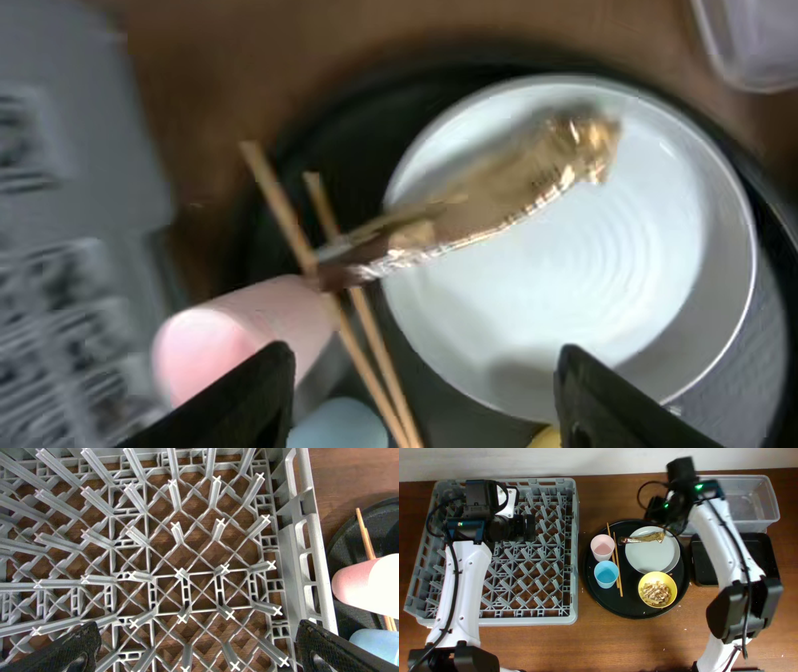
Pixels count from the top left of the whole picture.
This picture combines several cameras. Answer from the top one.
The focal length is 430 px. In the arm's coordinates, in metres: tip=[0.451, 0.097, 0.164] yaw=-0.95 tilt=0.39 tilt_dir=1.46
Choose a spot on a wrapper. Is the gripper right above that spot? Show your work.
Wrapper: at (492, 195)
Going straight down, the gripper lands at: (503, 228)
Gap right in the picture: about -0.007 m
Gap up in the picture: about 0.016 m
Picture right, in the arm's axes = (cos(yaw), sin(yaw)) = (cos(-0.95), sin(-0.95)) = (0.582, -0.813)
Picture up, in the arm's axes = (-sin(yaw), cos(yaw)) = (0.813, 0.582)
Move = gap right * picture right + gap up * picture up = -0.007 * (0.582, -0.813) + 0.016 * (0.813, 0.582) = (0.009, 0.015) m
Goal = tip + move = (0.451, 0.097) + (0.009, 0.015) = (0.460, 0.112) m
Length of the move = sqrt(0.009^2 + 0.015^2) = 0.017 m
Lined up (within 0.02 m)? 0.017 < 0.02, so yes
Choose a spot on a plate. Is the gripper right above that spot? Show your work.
Plate: at (586, 290)
Going straight down, the gripper lands at: (503, 228)
Gap right in the picture: about 0.046 m
Gap up in the picture: about -0.039 m
Picture right, in the arm's axes = (cos(yaw), sin(yaw)) = (cos(-0.95), sin(-0.95)) = (0.582, -0.813)
Picture up, in the arm's axes = (-sin(yaw), cos(yaw)) = (0.813, 0.582)
Move = gap right * picture right + gap up * picture up = 0.046 * (0.582, -0.813) + (-0.039) * (0.813, 0.582) = (-0.005, -0.060) m
Goal = tip + move = (0.451, 0.097) + (-0.005, -0.060) = (0.446, 0.037) m
Length of the move = sqrt((-0.005)^2 + (-0.060)^2) = 0.060 m
Lined up (within 0.02 m)? 0.060 >= 0.02, so no
